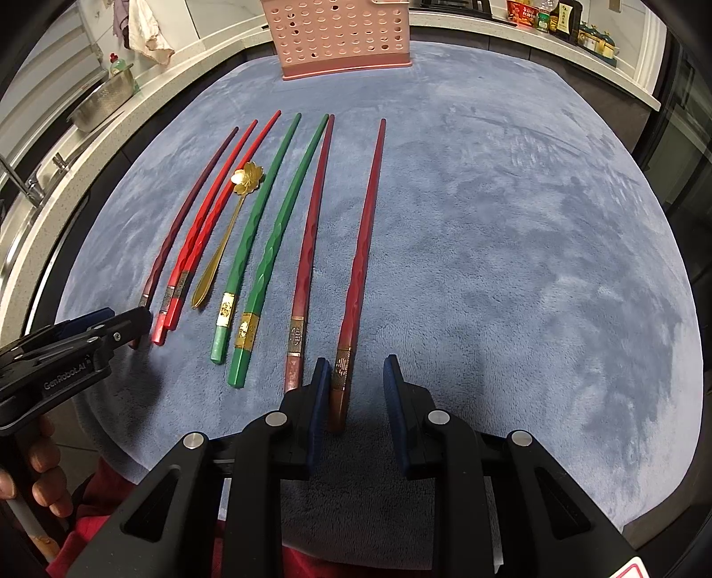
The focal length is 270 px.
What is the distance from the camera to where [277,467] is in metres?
0.062

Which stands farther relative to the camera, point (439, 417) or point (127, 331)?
point (127, 331)

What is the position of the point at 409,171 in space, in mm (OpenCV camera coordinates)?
(36, -90, 176)

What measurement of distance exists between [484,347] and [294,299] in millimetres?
98

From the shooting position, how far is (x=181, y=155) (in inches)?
9.64

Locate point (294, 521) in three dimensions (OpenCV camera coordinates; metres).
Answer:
(-0.029, 0.103, 0.095)

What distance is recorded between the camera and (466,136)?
19.0cm

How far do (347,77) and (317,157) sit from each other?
0.633 feet

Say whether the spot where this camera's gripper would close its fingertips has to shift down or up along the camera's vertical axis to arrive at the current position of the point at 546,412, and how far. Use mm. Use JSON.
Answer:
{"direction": "down", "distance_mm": 18}

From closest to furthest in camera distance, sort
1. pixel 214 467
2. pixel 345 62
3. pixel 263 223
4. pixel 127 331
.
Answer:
pixel 214 467
pixel 127 331
pixel 263 223
pixel 345 62

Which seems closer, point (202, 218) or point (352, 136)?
point (202, 218)

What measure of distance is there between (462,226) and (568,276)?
0.240 ft

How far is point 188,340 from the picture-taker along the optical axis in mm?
144

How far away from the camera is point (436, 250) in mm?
147

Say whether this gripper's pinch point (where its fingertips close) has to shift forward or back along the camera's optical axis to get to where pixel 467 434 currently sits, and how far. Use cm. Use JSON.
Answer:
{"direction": "back", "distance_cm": 6.3}

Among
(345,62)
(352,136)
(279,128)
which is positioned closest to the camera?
(352,136)

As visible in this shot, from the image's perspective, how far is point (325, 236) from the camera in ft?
0.525

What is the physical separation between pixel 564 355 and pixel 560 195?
0.124 m

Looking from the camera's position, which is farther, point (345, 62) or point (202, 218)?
point (345, 62)

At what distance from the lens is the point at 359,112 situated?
221 millimetres

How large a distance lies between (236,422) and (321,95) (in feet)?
1.056

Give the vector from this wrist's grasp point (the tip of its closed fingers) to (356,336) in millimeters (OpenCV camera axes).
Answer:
(-2, -19, 2)

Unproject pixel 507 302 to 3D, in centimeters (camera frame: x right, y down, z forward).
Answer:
(7.7, 0.1, 12.9)

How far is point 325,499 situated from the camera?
0.326 feet

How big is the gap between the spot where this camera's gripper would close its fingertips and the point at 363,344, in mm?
15

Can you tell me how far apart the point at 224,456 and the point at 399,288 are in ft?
0.360

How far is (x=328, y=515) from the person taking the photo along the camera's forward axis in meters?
0.095
